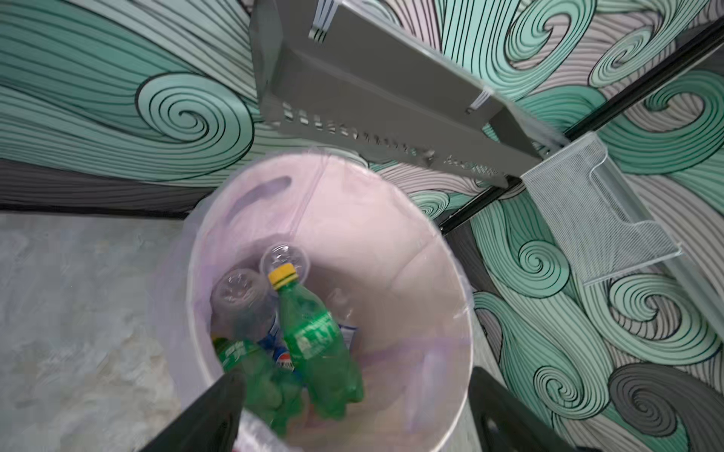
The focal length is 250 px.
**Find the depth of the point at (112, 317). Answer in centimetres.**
35.1cm

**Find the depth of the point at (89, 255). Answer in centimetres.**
37.0cm

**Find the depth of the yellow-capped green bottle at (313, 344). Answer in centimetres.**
28.2cm

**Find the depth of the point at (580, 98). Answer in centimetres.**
52.1cm

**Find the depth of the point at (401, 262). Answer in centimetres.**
34.8cm

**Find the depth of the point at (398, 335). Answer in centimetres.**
33.4cm

